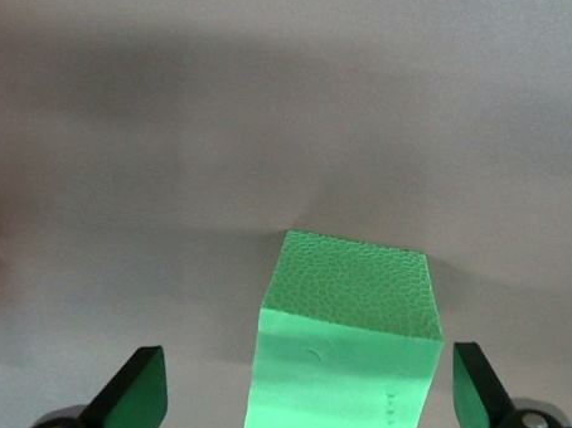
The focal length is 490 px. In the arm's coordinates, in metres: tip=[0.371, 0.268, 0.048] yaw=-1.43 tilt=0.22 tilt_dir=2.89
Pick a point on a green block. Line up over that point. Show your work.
Green block: pixel (342, 355)
Where the gripper would land: (309, 352)
Gap right in the image ~ 0.011 m
Gap up in the image ~ 0.004 m
Image right, in the arm's axes = (cos(yaw), sin(yaw)) = (cos(-1.43), sin(-1.43)) = (0.140, -0.990)
Image up, in the arm's axes = (-sin(yaw), cos(yaw)) = (0.990, 0.140)
Move = gap right * image right + gap up * image up = 0.011 * (0.140, -0.990) + 0.004 * (0.990, 0.140) = (0.005, -0.010) m
Target = tip + move = (0.371, 0.268) + (0.005, -0.010) = (0.376, 0.258) m
Distance to move = sqrt(0.005**2 + (-0.010)**2) = 0.011 m
Lined up before moving (within 0.02 m)? 0.011 < 0.02, so yes
